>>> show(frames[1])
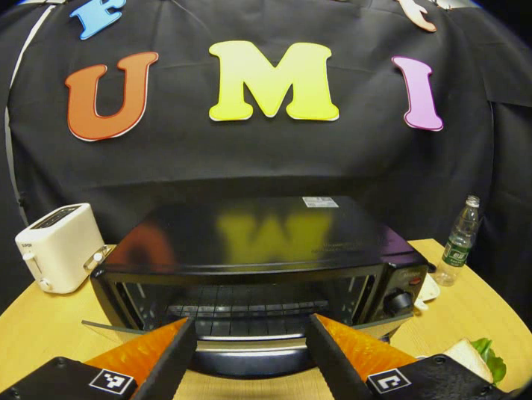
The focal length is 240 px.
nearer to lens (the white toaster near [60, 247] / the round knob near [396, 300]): the round knob
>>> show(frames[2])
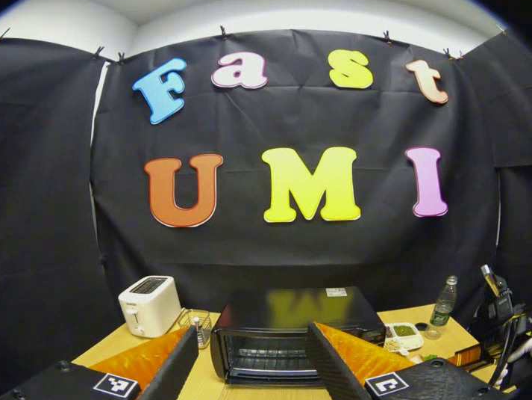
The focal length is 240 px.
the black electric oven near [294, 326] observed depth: 34.7 cm
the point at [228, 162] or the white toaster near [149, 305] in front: the white toaster near [149, 305]
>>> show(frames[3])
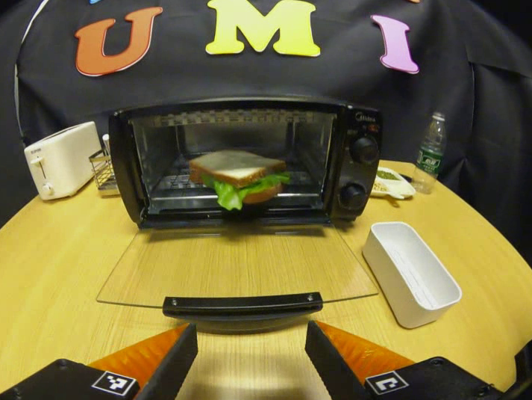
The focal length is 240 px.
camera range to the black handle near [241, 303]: 16.9 cm
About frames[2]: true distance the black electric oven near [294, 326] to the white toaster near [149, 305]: 37.7 cm
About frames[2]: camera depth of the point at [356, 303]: 41.1 cm
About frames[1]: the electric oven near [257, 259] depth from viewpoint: 18.0 cm
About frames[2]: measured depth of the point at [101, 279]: 72.9 cm
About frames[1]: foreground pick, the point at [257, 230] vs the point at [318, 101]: the point at [257, 230]
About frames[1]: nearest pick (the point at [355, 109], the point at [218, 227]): the point at [218, 227]
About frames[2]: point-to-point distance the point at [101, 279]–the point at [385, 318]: 103.6 cm
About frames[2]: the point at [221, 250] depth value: 75.8 cm
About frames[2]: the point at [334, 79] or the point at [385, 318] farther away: the point at [334, 79]
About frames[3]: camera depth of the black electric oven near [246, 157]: 32.5 cm
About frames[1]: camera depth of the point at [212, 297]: 30.1 cm
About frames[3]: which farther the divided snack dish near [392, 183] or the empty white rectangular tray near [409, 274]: the divided snack dish
